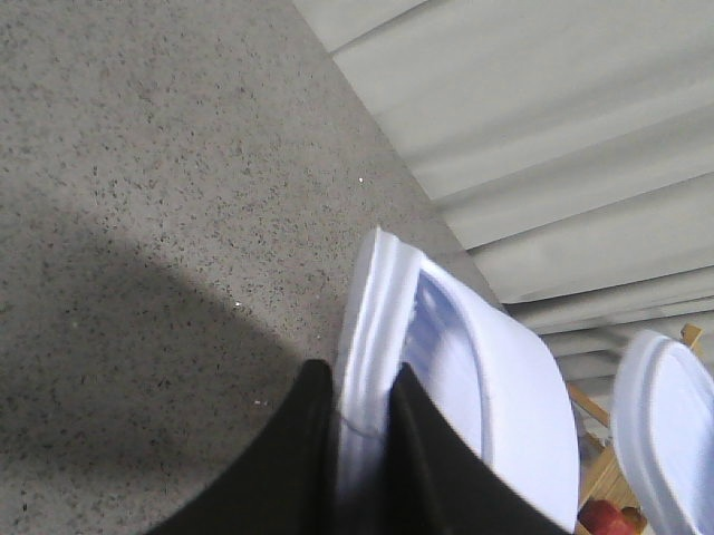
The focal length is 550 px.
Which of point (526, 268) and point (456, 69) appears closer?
point (456, 69)

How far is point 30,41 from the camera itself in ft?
0.866

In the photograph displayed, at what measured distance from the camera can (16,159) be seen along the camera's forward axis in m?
0.244

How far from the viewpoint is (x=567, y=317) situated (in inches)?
39.54

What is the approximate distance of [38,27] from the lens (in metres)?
0.270

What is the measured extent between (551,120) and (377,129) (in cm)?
19.7

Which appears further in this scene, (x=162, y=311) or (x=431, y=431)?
(x=162, y=311)

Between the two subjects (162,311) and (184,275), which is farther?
(184,275)

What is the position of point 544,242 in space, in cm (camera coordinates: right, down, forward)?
(27.9, -0.4, 82.2)

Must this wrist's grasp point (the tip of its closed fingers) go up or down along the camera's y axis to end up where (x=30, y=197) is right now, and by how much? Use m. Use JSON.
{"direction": "up", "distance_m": 0.054}

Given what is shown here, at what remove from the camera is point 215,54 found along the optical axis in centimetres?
39.1

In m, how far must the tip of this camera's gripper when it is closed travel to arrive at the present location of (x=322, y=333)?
0.312

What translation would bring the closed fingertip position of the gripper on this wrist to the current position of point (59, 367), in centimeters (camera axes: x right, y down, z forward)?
(-12.8, 1.9, 12.3)

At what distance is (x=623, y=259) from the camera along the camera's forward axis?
2.685ft

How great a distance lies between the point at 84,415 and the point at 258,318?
0.133 meters

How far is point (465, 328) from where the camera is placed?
0.472ft

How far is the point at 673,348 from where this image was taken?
0.306 metres

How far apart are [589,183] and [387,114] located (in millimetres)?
275

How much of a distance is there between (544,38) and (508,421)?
49.3 cm

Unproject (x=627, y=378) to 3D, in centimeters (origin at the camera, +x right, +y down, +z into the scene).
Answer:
(14.6, 7.2, 30.1)

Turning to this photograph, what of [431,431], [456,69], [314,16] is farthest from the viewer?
[456,69]

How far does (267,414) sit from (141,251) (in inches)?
5.13

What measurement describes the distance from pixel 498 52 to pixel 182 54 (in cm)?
32.6

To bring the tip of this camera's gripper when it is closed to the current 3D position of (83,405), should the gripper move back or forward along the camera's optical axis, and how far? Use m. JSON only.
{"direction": "forward", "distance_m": 0.128}

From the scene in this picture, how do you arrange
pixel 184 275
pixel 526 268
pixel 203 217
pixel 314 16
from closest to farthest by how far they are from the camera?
pixel 184 275 < pixel 203 217 < pixel 314 16 < pixel 526 268

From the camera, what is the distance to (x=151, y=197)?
30.6 centimetres

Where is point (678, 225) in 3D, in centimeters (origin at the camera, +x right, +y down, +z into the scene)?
(43.8, -2.7, 75.8)
